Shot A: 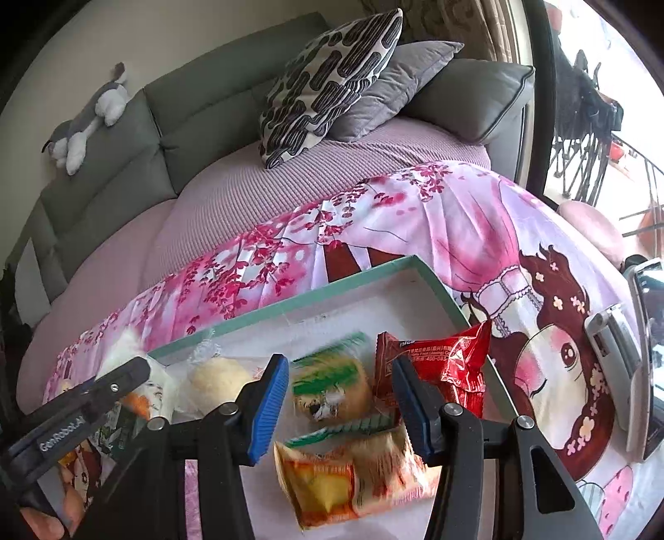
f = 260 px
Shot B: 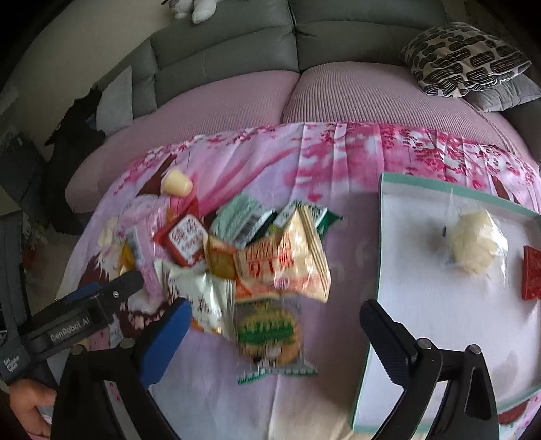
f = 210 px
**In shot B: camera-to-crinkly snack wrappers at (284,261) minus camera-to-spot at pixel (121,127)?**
I'd say -0.680 m.

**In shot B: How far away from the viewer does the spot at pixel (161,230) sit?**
Roughly 0.183 m.

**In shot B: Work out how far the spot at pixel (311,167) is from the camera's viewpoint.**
Around 0.252 m.

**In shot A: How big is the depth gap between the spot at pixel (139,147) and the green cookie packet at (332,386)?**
0.483 m, approximately.

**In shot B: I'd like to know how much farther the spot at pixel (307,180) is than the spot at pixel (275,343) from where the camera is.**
My estimate is 0.100 m.

